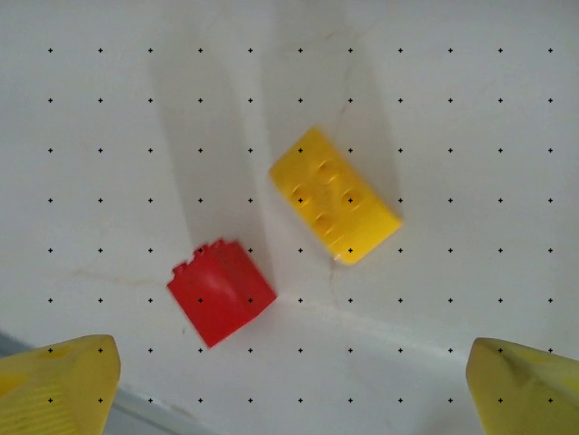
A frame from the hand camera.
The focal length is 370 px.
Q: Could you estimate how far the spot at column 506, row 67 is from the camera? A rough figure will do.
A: 0.15 m.
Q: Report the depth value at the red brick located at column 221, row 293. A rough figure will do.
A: 0.18 m.
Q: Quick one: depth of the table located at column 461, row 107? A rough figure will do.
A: 0.16 m.
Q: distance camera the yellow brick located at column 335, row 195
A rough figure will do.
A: 0.16 m.
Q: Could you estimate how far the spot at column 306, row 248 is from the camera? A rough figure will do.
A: 0.19 m.
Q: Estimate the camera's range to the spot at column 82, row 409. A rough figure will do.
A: 0.08 m.
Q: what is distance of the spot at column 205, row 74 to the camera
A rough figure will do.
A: 0.20 m.
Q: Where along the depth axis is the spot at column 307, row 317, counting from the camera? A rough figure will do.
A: 0.19 m.
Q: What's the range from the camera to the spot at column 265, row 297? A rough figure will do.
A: 0.19 m.
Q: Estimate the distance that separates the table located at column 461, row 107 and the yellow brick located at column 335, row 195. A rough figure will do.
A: 0.07 m.
